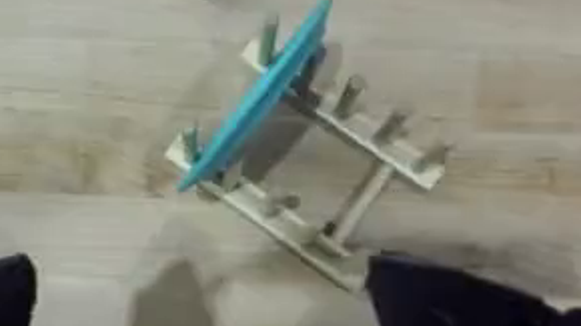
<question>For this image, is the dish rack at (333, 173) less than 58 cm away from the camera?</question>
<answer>yes</answer>
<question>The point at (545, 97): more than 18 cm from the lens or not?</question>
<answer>yes</answer>
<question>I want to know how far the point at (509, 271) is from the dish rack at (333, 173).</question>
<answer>approximately 10.9 cm</answer>
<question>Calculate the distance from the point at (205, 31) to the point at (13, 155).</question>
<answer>approximately 13.1 cm</answer>
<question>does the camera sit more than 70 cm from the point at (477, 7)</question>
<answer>no</answer>
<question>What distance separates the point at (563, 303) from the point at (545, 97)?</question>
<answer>approximately 11.5 cm</answer>
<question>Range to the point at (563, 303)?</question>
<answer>approximately 41.4 cm</answer>
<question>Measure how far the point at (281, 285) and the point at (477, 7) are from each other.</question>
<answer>approximately 19.5 cm</answer>
